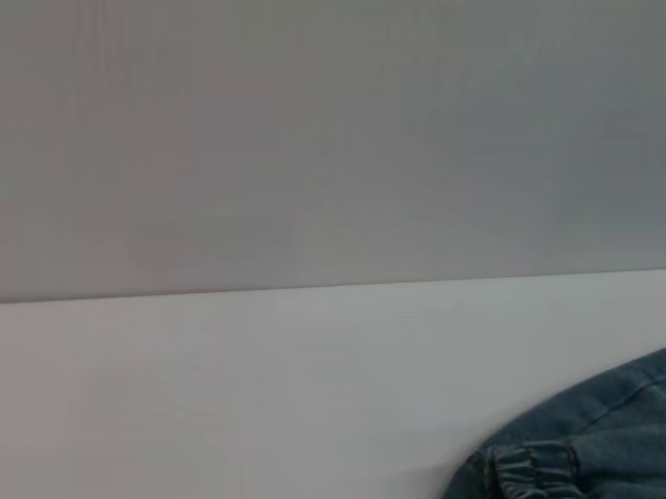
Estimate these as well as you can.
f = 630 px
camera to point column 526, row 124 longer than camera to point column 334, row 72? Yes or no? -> Yes
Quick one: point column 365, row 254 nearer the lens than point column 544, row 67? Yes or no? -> No
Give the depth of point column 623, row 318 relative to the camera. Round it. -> 18 inches
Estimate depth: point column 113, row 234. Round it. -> 15 inches
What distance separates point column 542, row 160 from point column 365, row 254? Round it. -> 5 inches
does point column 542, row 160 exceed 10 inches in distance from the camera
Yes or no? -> Yes
